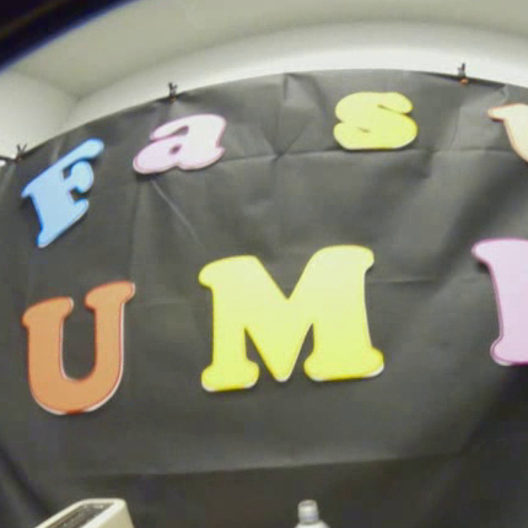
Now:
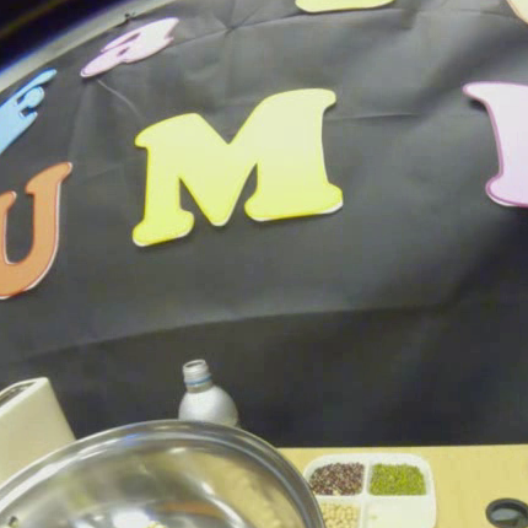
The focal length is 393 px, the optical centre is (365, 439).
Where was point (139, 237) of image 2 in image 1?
[208, 382]
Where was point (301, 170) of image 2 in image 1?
[350, 335]
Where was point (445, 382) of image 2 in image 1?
[463, 507]
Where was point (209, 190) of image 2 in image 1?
[272, 345]
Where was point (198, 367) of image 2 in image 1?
[310, 507]
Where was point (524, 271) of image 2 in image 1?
[518, 416]
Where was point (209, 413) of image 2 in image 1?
out of view
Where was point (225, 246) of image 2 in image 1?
[285, 398]
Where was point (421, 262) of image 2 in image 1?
[444, 416]
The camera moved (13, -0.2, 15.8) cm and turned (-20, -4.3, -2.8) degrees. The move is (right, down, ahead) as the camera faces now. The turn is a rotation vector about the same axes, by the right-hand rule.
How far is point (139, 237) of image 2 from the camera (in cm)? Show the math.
Same point in image 1: (208, 382)
Lens distortion: too large to triangulate
Depth ≈ 48.8 cm
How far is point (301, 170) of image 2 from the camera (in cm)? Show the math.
Same point in image 1: (350, 335)
Lens distortion: too large to triangulate
Depth ≈ 44.1 cm
